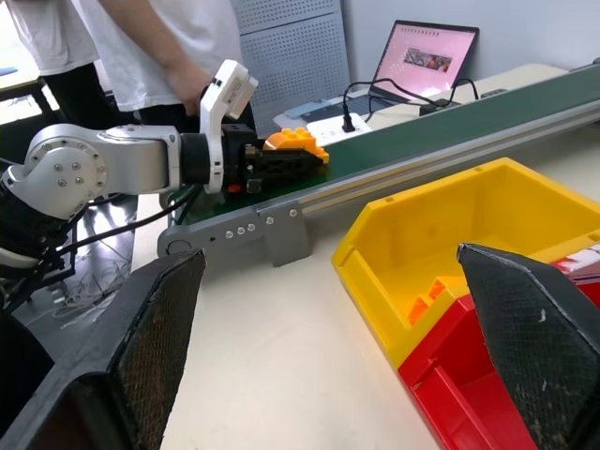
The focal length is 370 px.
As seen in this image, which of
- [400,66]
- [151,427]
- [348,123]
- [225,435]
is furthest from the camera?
[400,66]

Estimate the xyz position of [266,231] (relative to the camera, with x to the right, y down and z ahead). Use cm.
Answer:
(-2.7, 0.6, 35.3)

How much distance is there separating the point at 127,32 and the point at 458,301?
2.685 feet

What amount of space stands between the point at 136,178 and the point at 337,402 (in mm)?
235

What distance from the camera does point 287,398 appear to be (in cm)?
26.3

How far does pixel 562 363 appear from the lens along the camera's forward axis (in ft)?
0.209

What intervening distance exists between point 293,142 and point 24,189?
0.747 ft

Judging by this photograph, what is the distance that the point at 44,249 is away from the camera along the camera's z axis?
310mm

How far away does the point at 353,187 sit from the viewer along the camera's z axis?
0.352m

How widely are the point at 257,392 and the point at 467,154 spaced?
0.973 ft

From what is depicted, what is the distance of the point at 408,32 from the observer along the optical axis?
110.6cm

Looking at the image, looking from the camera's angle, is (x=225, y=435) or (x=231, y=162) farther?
(x=231, y=162)

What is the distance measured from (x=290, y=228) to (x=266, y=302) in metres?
0.073

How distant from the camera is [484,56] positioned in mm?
886

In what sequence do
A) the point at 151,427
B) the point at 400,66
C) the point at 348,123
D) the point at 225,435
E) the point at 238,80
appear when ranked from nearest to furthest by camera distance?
the point at 151,427
the point at 225,435
the point at 238,80
the point at 348,123
the point at 400,66

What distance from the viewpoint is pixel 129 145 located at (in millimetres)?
295

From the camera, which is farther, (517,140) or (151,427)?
(517,140)

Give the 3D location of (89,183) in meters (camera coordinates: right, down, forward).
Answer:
(-0.165, -0.033, 0.295)

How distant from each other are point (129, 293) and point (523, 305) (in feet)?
0.257

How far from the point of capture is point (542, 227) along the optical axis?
0.294 m

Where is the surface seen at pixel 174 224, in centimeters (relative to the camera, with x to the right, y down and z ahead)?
(-11.6, 0.0, 35.6)

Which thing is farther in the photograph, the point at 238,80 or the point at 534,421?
the point at 238,80

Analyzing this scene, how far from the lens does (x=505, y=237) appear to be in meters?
0.334
